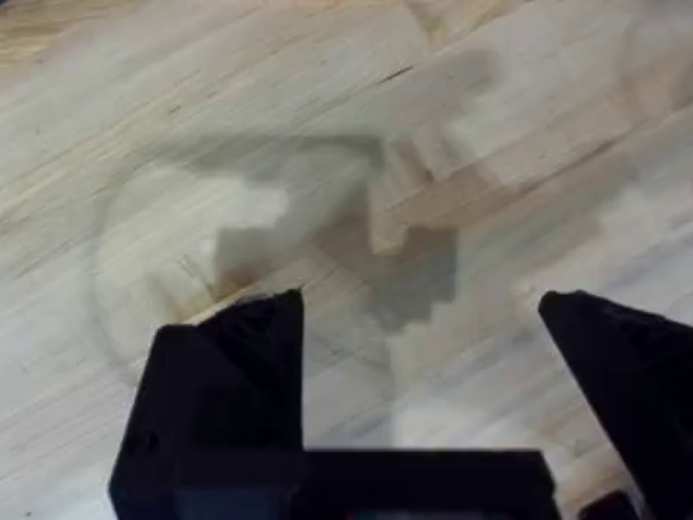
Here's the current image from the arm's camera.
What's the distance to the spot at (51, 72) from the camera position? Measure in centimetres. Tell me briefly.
The spot at (51, 72) is at a depth of 37.8 cm.
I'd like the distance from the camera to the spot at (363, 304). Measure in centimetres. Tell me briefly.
The spot at (363, 304) is at a depth of 43.3 cm.
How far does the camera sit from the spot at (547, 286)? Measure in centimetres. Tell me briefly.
The spot at (547, 286) is at a depth of 45.9 cm.
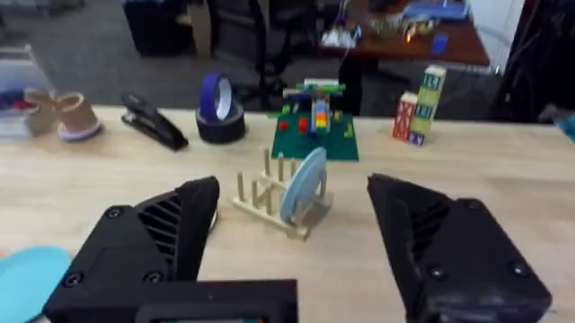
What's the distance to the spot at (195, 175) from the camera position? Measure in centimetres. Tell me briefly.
The spot at (195, 175) is at a depth of 56.5 cm.
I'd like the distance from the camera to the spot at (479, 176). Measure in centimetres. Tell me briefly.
The spot at (479, 176) is at a depth of 56.0 cm.
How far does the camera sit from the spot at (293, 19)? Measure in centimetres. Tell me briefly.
The spot at (293, 19) is at a depth of 192.7 cm.
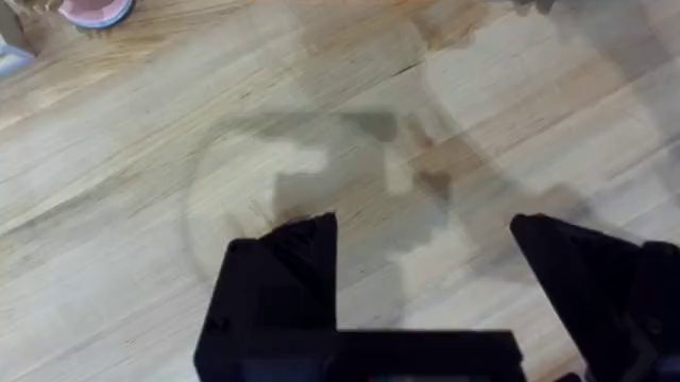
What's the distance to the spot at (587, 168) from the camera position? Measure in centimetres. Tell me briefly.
The spot at (587, 168) is at a depth of 45.0 cm.
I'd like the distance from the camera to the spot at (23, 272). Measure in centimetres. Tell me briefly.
The spot at (23, 272) is at a depth of 40.3 cm.
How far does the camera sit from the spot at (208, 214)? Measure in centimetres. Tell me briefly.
The spot at (208, 214) is at a depth of 41.6 cm.
